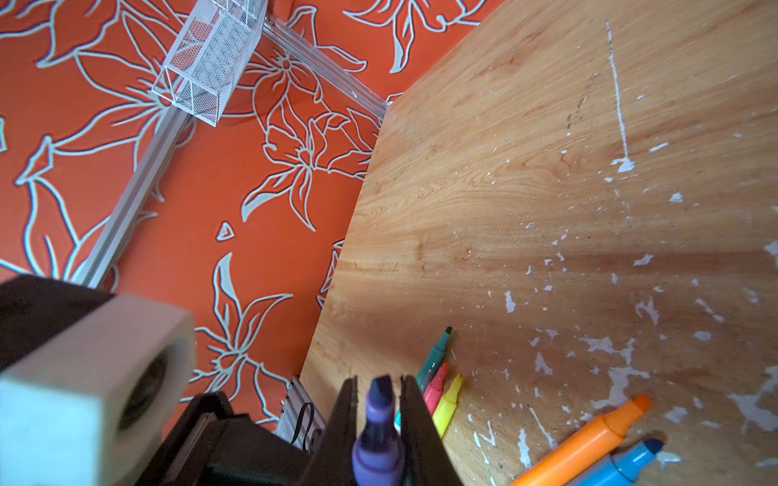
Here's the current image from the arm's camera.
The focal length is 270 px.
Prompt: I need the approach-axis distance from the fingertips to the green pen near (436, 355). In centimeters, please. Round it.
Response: 15

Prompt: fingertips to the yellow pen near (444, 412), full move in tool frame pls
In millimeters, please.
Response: right 64; down 172; forward 99

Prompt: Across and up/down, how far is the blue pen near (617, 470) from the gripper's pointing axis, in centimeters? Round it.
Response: right 14; down 9

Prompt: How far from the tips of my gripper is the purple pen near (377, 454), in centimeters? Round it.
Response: 3

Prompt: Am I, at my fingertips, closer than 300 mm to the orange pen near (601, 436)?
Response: yes

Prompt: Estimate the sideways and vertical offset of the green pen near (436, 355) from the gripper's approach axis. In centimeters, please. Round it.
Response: right 6; down 15

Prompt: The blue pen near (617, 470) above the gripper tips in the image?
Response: no

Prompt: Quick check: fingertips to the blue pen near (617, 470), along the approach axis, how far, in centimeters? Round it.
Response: 2

